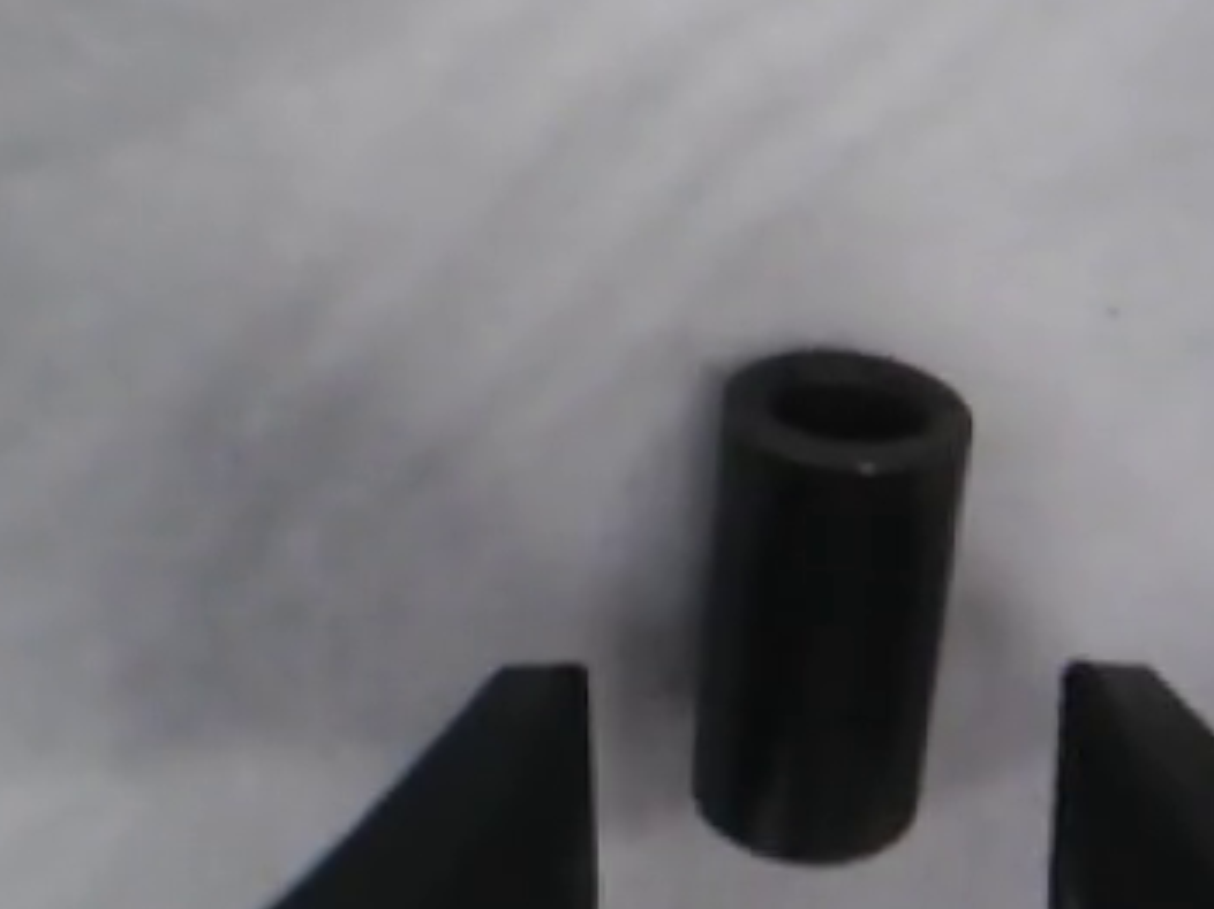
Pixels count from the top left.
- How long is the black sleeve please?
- 4 cm
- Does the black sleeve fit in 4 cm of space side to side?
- yes
